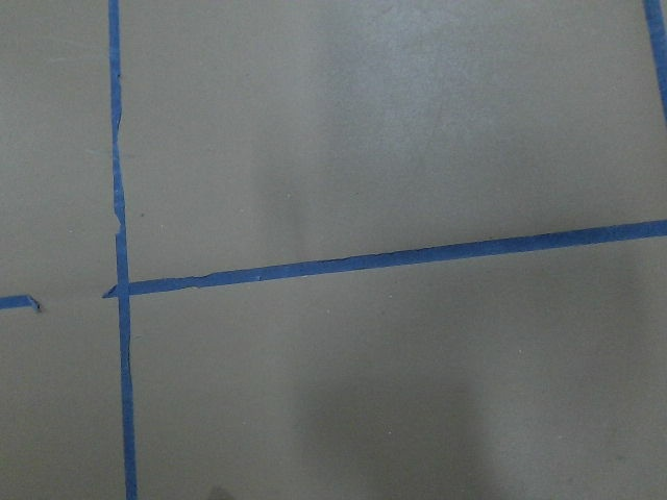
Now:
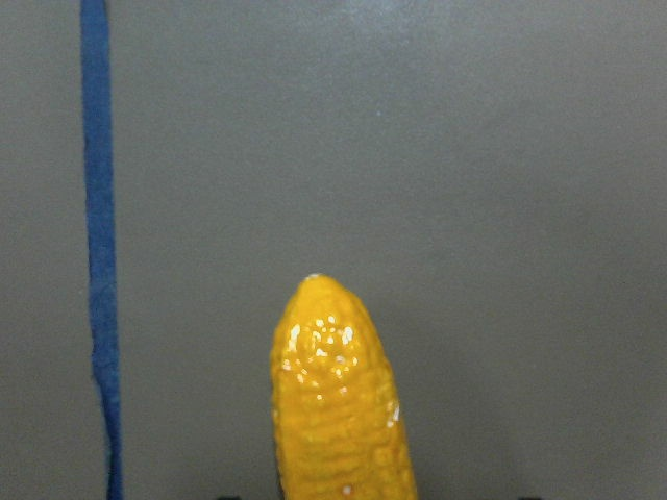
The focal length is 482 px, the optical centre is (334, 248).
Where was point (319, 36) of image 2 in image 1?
[218, 384]
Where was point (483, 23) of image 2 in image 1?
[290, 374]
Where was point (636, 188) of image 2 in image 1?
[371, 453]
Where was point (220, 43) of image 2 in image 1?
[177, 389]
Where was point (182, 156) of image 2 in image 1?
[163, 441]
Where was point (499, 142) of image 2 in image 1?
[302, 431]
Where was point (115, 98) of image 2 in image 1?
[135, 415]
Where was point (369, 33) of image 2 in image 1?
[240, 382]
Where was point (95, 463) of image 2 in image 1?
out of view
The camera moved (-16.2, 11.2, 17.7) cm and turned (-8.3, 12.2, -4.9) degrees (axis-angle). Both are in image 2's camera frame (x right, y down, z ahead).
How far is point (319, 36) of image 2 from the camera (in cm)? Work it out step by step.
In image 1: (218, 384)
Lens distortion: small
Corrected for the turn = (218, 384) rotated by (8.3, -12.2, 4.9) degrees = (98, 303)
Parallax in y = 303 - 36 = 267 px
Pixels from centre = 303 - 248 = 55 px
Depth = (focal length · move down - pixels from centre · move ahead) / parallax = (482 · 11.2 - 55 · 17.7) / 267 = (5398.4 - 973.5) / 267 = 4424.9 / 267 = 16.6 cm
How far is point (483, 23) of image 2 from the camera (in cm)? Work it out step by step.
In image 1: (290, 374)
Lens distortion: small
Corrected for the turn = (290, 374) rotated by (8.3, -12.2, 4.9) degrees = (177, 297)
Parallax in x = 177 - 483 = -306 px
Pixels from centre = 177 - 334 = -157 px
Depth = (focal length · move right - pixels from centre · move ahead) / parallax = (482 · (-16.2) - (-157) · 17.7) / (-306) = (-7808.4 - (-2778.9)) / (-306) = -5029.5 / (-306) = 16.4 cm
